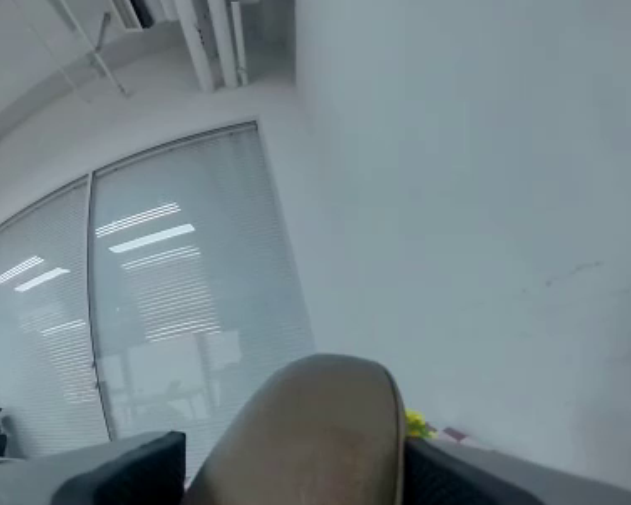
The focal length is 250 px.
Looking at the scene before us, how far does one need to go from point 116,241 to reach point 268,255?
844mm

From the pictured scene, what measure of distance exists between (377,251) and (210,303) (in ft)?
2.470

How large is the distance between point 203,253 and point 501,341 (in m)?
1.171

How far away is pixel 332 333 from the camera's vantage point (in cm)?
104.0

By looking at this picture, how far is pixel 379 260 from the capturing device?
893mm

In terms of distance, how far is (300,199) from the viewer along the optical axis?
126.1 cm

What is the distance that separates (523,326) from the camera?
344 millimetres

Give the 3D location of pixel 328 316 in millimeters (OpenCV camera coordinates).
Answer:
(61, 275, 1066)

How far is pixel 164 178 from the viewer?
1.292m

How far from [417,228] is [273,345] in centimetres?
74.9

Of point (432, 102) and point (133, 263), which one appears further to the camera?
point (133, 263)

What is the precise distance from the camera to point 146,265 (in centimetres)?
111.0

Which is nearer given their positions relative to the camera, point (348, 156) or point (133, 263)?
point (348, 156)

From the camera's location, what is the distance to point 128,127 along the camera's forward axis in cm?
140.2

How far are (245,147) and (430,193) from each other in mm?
1138

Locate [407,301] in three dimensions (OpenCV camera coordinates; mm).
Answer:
(278, 140, 733)

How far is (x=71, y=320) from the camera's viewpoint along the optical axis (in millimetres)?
965

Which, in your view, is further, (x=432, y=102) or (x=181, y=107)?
(x=181, y=107)

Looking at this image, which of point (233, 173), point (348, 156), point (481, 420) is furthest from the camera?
point (233, 173)

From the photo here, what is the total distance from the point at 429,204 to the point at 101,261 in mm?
1493

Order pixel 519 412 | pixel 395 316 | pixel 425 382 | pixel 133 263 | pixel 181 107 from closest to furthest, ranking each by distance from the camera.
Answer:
pixel 519 412 < pixel 425 382 < pixel 395 316 < pixel 133 263 < pixel 181 107

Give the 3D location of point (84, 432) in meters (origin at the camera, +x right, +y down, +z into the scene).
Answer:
(-1.197, 0.855, 0.767)

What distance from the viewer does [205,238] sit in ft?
3.868
